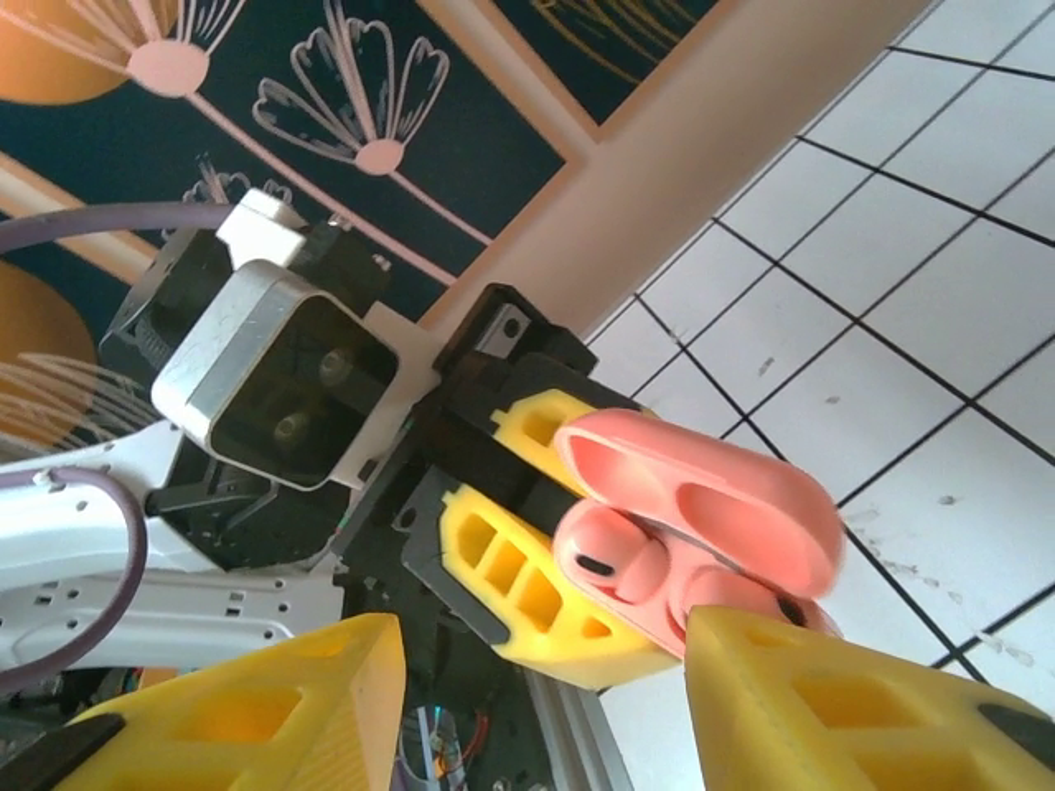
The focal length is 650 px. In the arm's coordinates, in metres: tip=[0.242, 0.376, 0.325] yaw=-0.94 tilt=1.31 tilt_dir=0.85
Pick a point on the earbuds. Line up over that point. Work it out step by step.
Earbuds: at (618, 561)
Spot straight below the gripper: below the picture
Gap right in the picture ~ -0.001 m
Gap up in the picture ~ 0.026 m
Picture right, in the arm's axes = (cos(yaw), sin(yaw)) = (cos(-0.94), sin(-0.94)) = (0.590, -0.808)
Picture up, in the arm's axes = (-sin(yaw), cos(yaw)) = (0.808, 0.590)
Move = gap right * picture right + gap up * picture up = -0.001 * (0.590, -0.808) + 0.026 * (0.808, 0.590) = (0.020, 0.016) m
Target = tip + move = (0.242, 0.376) + (0.020, 0.016) = (0.262, 0.392) m
Distance to move = sqrt(0.020**2 + 0.016**2) = 0.026 m
Lined up already (within 0.02 m)? 0.026 >= 0.02, so no
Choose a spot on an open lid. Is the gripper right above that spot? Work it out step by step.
Open lid: at (709, 495)
Spot straight below the gripper: below the picture
Gap right in the picture ~ 0.021 m
Gap up in the picture ~ 0.028 m
Picture right, in the arm's axes = (cos(yaw), sin(yaw)) = (cos(-0.94), sin(-0.94)) = (0.590, -0.808)
Picture up, in the arm's axes = (-sin(yaw), cos(yaw)) = (0.808, 0.590)
Move = gap right * picture right + gap up * picture up = 0.021 * (0.590, -0.808) + 0.028 * (0.808, 0.590) = (0.035, 0.000) m
Target = tip + move = (0.242, 0.376) + (0.035, 0.000) = (0.277, 0.376) m
Distance to move = sqrt(0.035**2 + 0.000**2) = 0.035 m
Lined up (within 0.02 m)? 0.035 >= 0.02, so no
